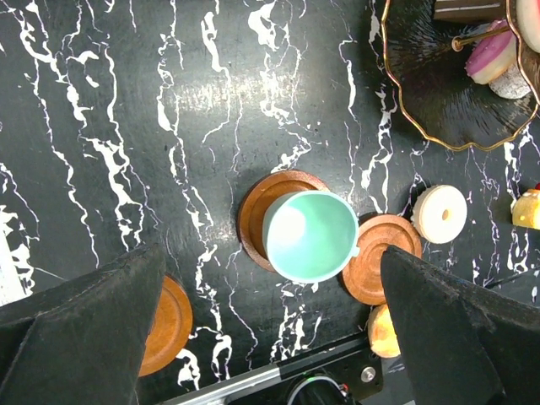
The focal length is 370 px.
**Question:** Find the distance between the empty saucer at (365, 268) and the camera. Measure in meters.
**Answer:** That's 0.422 m.

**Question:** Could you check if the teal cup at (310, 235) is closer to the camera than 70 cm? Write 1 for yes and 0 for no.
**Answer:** 1

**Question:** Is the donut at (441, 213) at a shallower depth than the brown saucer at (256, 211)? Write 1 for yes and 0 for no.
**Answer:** 0

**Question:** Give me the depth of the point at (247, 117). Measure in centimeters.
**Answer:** I'd say 36.1 cm.

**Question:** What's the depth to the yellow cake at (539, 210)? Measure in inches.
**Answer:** Depth: 18.2 in.

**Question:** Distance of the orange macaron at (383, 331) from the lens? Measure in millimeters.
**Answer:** That's 417 mm.

